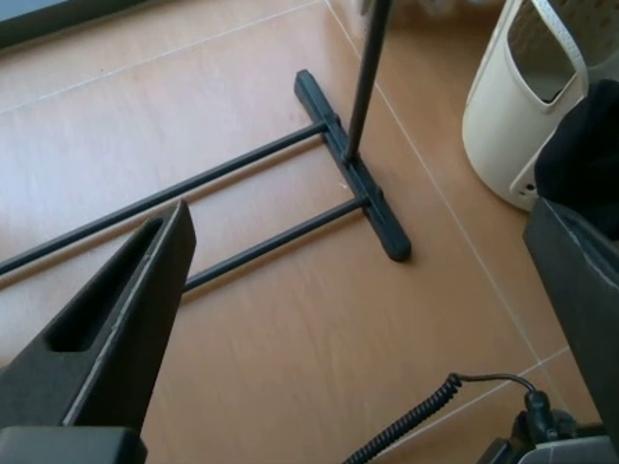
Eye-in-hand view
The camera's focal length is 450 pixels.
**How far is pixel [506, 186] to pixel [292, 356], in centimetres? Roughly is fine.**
45 centimetres

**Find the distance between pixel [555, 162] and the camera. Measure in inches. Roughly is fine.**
21 inches

